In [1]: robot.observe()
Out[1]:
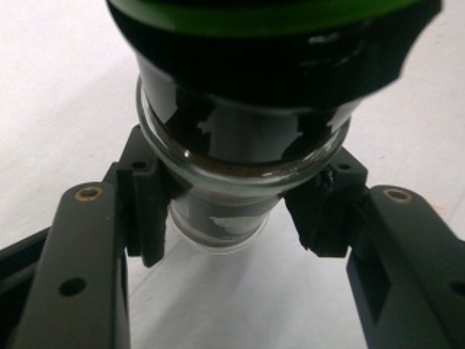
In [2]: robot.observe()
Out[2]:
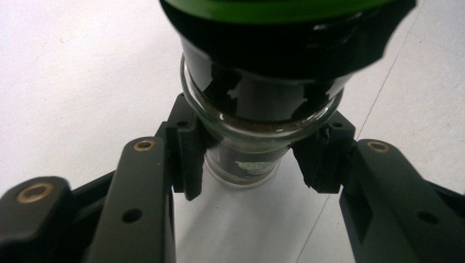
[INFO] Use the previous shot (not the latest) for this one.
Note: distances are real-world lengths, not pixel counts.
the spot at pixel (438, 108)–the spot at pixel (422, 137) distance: 2.4 cm
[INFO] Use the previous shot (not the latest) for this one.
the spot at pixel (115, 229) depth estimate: 6.2 cm
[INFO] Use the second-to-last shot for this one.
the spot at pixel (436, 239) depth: 6.5 cm
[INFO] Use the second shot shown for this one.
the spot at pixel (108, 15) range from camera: 16.9 cm
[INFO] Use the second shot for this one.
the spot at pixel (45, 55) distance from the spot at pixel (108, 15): 5.0 cm
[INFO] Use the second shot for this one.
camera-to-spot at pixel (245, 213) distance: 12.1 cm
